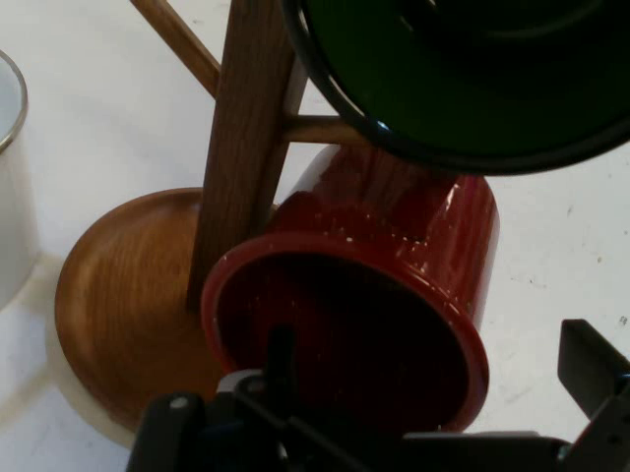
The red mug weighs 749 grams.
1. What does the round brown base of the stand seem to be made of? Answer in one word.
Wood
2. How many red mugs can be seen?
There is one red mug.
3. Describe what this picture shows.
A glossy red mug lies on its side by a wooden stand on a white surface, with a green mug or bowl above it, part of a white cup at the left and black gripper parts at the bottom.
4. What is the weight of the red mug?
749 grams
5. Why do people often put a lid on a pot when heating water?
A lid keeps the heat in, so the water boils faster.
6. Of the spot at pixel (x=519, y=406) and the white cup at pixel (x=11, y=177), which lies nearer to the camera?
the white cup at pixel (x=11, y=177)
